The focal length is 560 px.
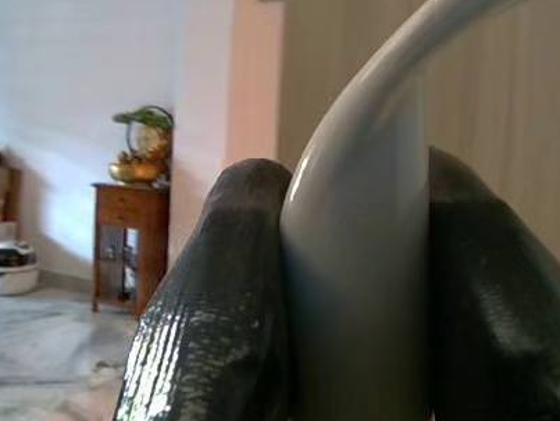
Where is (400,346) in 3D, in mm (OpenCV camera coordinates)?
(15, 16, 71)

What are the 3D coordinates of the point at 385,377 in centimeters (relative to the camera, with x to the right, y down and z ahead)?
(1.3, 2.0, 7.2)

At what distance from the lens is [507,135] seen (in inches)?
19.83

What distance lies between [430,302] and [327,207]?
0.018 m

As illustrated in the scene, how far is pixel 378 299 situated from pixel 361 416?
16mm

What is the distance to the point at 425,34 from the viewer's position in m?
0.060

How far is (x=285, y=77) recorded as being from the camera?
0.595m

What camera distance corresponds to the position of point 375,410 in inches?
2.89

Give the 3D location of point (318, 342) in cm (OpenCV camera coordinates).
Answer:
(0.5, 1.6, 7.1)

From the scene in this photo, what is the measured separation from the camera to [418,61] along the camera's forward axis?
61 millimetres

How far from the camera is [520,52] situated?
49.0cm

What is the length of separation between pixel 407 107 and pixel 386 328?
27mm

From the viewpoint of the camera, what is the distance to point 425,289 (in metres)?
0.071

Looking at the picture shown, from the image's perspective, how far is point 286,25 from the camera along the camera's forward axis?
1.917 ft

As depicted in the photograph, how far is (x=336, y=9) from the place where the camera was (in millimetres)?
560

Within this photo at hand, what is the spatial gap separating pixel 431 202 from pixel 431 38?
22mm
